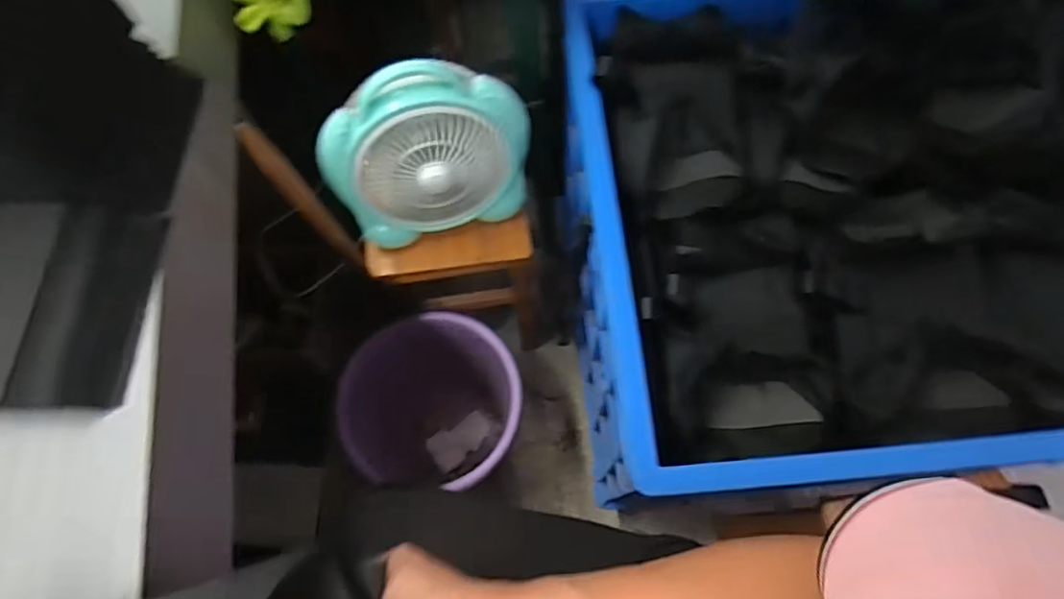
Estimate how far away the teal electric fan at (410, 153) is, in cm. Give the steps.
Edge pixels: (315, 153), (528, 153)
Physical size ≈ 26.2 cm
Apparent size = 528 − 315 = 213 px
Focal length ≈ 580 px
Depth = focal length × physical size ÷ apparent size = 580 × 26.2 ÷ 213 = 71.3 cm
